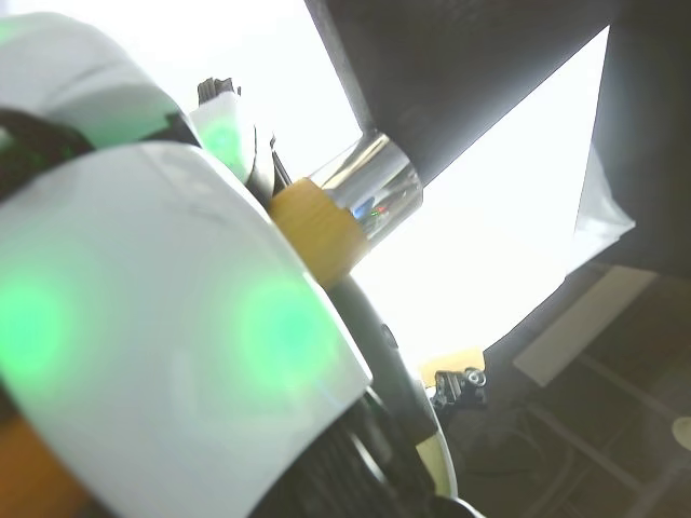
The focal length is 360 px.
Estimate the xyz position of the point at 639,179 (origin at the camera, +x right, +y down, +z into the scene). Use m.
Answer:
(0.452, -0.179, 0.561)

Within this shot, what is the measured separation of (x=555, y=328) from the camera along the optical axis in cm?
176.0

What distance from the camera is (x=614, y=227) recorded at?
624 millimetres

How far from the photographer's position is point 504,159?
1.410 ft

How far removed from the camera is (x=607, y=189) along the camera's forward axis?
0.59 meters

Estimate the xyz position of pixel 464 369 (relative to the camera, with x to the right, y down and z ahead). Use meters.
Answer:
(0.099, 0.074, 0.335)

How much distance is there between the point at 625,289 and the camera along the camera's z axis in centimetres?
176.4

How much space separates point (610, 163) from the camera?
0.55 meters

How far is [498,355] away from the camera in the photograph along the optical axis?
1780mm

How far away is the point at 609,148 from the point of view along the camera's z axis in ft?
1.74

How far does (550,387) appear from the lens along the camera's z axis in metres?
1.74
